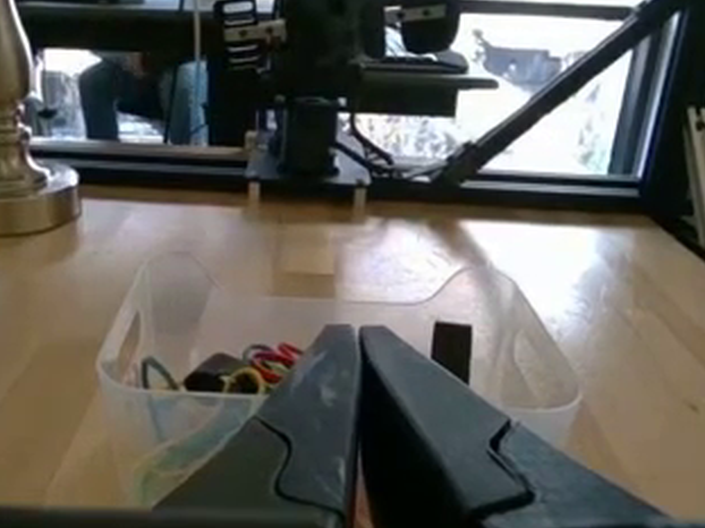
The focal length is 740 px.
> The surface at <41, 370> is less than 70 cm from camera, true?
yep
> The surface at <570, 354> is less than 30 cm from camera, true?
nope
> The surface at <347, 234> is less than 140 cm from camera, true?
yep
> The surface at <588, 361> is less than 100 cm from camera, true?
yep
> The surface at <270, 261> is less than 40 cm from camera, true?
nope
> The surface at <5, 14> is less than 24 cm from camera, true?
nope
